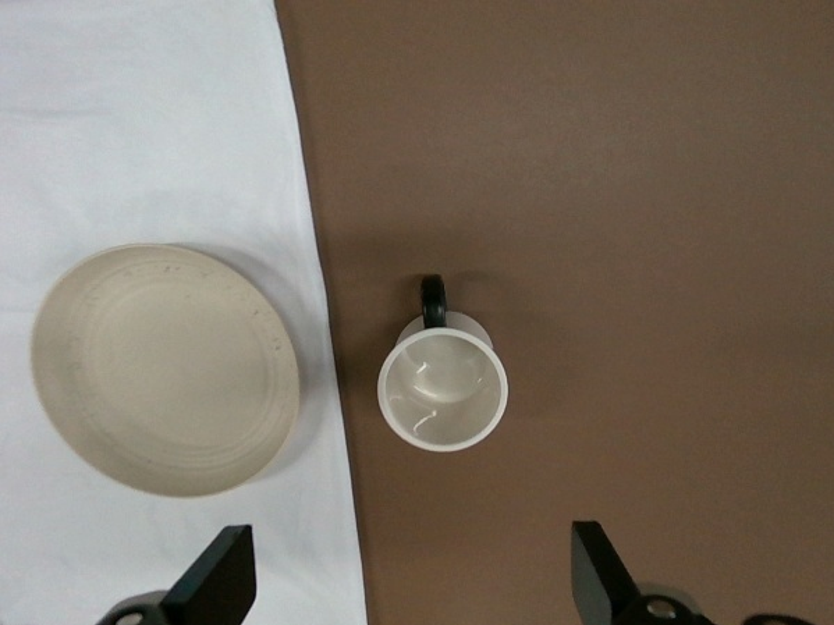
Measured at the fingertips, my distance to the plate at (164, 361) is 386 mm.
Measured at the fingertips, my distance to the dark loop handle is 253 mm.
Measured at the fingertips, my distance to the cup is 315 mm.
